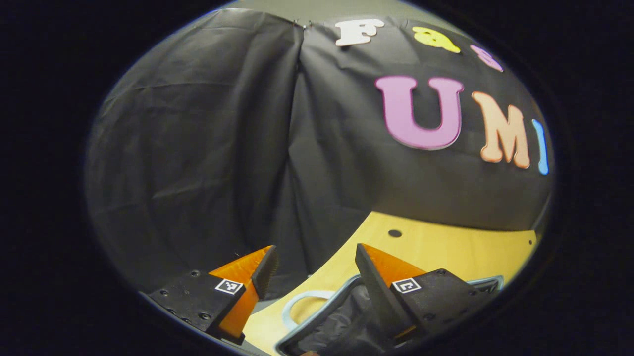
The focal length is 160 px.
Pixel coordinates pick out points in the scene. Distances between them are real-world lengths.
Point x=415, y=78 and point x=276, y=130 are 634 mm apart.
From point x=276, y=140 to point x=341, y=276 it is 642 mm.
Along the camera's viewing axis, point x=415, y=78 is 372 mm out.
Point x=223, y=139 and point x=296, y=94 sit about 428 mm from each other.
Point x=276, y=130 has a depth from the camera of 665 mm.
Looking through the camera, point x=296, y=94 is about 669 mm away.
